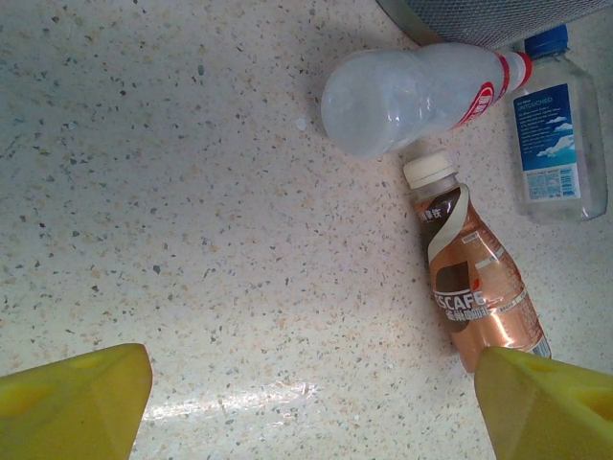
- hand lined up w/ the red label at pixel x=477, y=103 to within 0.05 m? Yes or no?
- no
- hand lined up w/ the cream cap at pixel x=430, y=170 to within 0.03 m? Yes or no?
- no
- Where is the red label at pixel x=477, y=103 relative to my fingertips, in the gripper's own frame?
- right by 10.3 cm, up by 3.8 cm, forward by 17.8 cm
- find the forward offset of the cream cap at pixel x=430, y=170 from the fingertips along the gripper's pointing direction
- about 16.7 cm
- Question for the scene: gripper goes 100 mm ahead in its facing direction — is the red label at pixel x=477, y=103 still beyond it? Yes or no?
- yes
